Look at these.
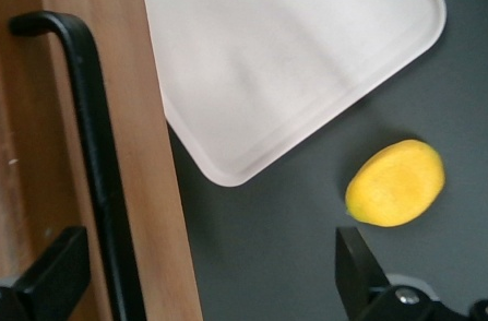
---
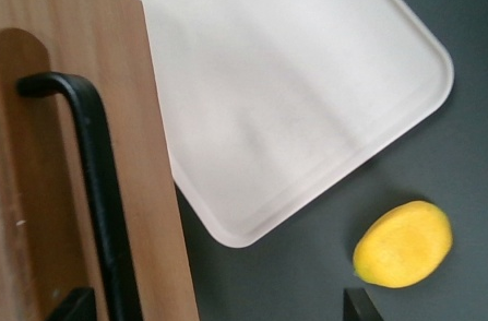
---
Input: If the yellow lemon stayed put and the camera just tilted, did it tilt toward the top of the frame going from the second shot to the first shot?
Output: No
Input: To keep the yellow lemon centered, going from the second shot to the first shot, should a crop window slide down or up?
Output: Up
